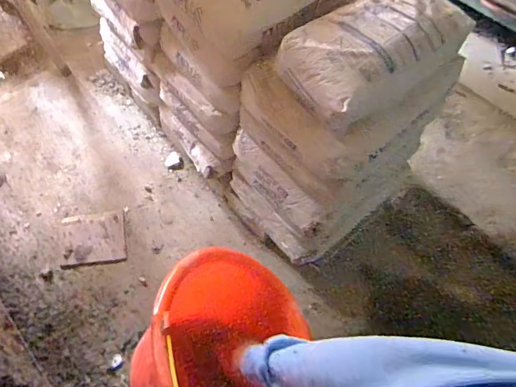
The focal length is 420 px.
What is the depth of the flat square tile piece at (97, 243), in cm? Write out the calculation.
Endpoints: (60, 242), (126, 242)
Actual size ≈ 24.3 cm
Apparent size = 126 - 60 = 66 px
Depth = focal length · actual size / apparent size = 420 · 24.3 / 66 = 154.6 cm
